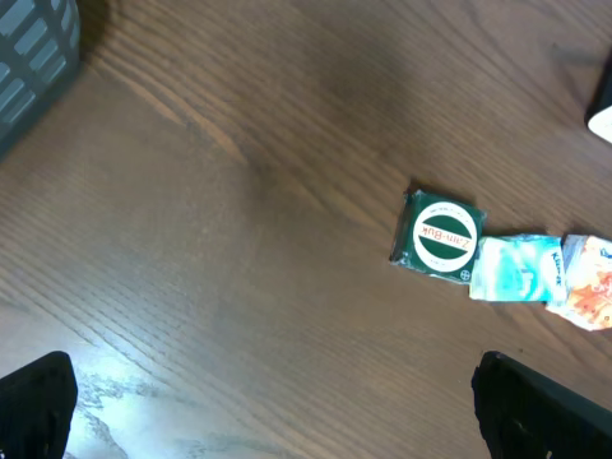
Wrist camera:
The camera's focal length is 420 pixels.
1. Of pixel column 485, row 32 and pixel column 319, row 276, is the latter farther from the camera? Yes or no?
No.
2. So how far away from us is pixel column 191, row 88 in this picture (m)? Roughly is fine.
0.33 metres.
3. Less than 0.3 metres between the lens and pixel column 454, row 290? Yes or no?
No.
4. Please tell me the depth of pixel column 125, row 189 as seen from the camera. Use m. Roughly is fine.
0.31 metres.
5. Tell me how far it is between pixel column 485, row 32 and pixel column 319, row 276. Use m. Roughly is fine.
0.28 metres.
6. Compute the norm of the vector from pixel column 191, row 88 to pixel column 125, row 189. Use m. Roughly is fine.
0.10 metres.
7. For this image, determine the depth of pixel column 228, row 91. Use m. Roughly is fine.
0.34 metres.
